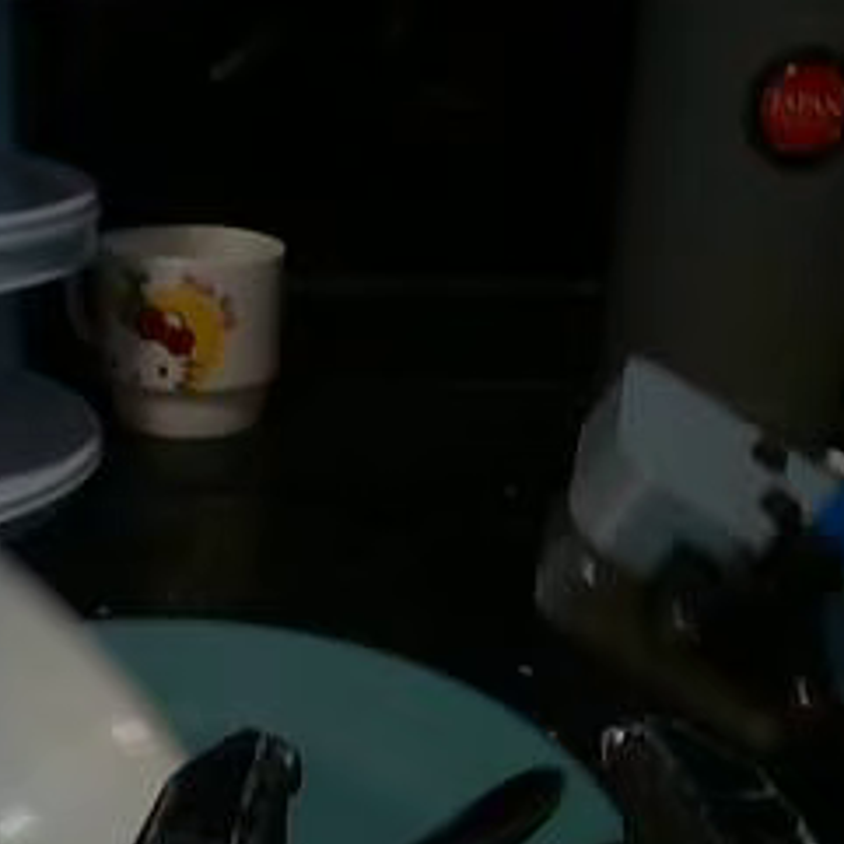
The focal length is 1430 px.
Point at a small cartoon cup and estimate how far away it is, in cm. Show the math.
Pixel: (183, 292)
Endpoints: (95, 327), (277, 334)
Size in the image = √((277 - 95)² + (334 - 327)²) = 182 px
True size ≈ 8.0 cm
Distance from the camera = focal length · true size / size in the image = 1430 · 8.0 / 182 = 62.9 cm
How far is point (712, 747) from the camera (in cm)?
9.6
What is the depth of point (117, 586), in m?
0.495
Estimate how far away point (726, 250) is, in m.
0.614
